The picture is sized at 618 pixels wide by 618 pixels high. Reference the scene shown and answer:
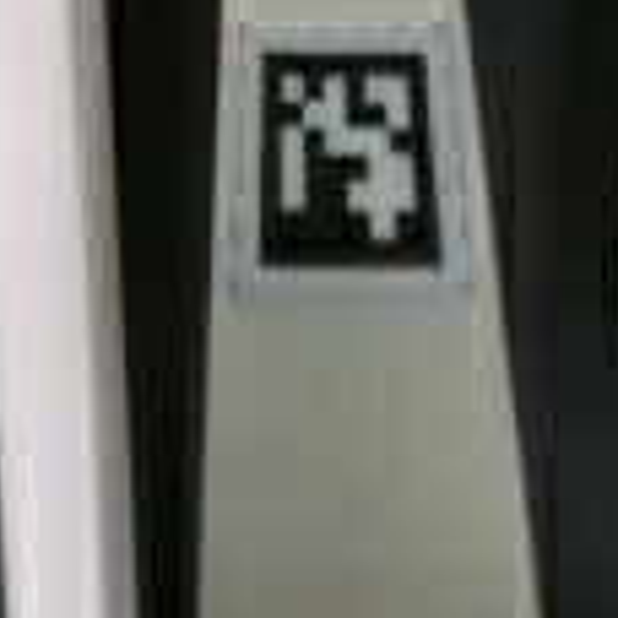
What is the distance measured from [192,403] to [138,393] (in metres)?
0.013

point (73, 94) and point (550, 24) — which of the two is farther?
point (550, 24)

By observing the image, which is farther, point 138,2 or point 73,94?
point 138,2

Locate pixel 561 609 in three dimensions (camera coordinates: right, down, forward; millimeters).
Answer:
(62, 42, 212)

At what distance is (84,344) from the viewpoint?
17.8 centimetres

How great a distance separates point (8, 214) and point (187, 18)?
51 mm

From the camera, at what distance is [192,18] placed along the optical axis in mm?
203

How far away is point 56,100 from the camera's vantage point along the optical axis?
0.574ft

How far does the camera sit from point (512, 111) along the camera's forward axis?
20.3cm

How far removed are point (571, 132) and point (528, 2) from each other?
20mm

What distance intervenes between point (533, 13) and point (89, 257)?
107 millimetres

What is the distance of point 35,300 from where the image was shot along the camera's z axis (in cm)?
17.8

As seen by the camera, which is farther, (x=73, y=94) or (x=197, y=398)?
(x=197, y=398)

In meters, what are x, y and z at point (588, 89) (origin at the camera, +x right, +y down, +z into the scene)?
(0.066, -0.029, 0.203)

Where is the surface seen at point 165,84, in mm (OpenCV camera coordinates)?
(-34, -30, 204)

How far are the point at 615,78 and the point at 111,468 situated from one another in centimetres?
12.8

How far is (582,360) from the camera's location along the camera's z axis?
20.7cm

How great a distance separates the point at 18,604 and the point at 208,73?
80 millimetres

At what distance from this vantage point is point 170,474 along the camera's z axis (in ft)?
0.692

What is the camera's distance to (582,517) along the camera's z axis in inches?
8.27

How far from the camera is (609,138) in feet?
0.667
